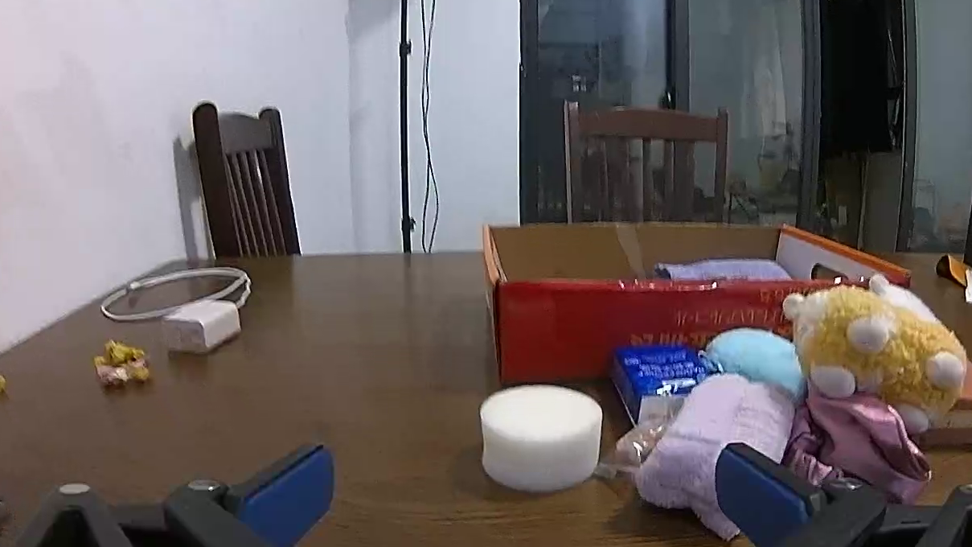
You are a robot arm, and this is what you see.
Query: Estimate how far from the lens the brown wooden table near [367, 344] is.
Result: 46.9 cm
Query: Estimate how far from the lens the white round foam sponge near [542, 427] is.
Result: 27.9 cm
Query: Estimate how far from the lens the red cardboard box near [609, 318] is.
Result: 38.3 cm
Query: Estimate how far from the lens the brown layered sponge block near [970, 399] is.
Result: 28.6 cm
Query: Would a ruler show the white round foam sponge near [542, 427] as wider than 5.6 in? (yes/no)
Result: no
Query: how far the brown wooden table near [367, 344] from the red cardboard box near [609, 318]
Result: 20.1 cm
